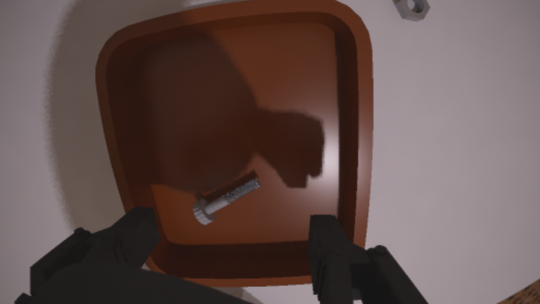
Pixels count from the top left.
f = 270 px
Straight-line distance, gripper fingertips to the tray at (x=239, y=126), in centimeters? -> Close to 5.5 centimeters.
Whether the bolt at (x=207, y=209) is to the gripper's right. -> no
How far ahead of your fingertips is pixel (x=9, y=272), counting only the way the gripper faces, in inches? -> 1.7 inches along the approach axis.
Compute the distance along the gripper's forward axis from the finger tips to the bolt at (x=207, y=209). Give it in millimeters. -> It's 29 millimeters.
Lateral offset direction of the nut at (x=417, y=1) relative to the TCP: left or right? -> I'd say right.
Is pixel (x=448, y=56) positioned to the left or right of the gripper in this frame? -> Pretty sure it's right.
